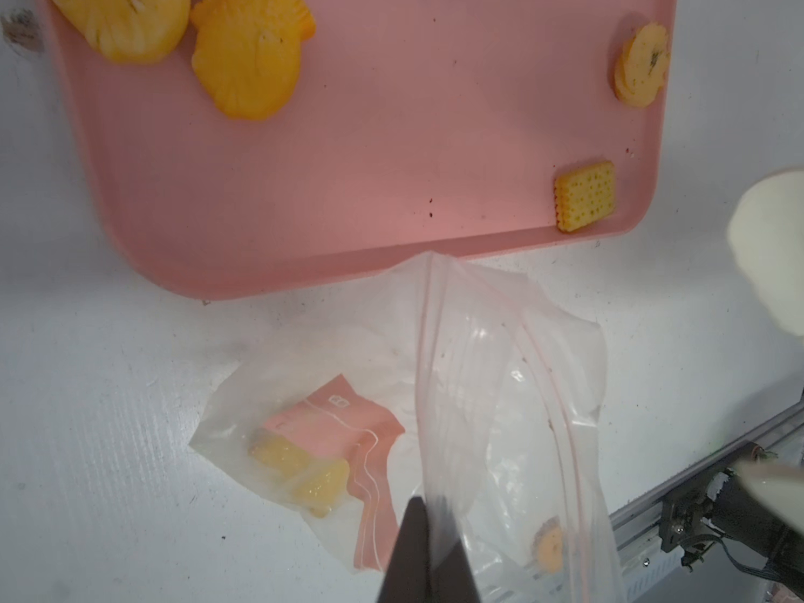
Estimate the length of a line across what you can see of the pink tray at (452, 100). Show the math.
Real span ≈ 32.3 cm
Edge pixels: (73, 127), (661, 127)
Span in the image = 661 − 73 = 588 px
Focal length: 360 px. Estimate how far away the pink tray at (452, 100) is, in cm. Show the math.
Distance from the camera = focal length × real span / span in the image = 360 × 32.3 / 588 = 19.8 cm
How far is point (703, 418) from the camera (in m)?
0.404
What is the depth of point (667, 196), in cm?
28.9
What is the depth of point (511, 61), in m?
0.196
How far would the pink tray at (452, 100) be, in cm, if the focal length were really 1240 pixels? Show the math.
Distance from the camera = focal length × real span / span in the image = 1240 × 32.3 / 588 = 68.1 cm
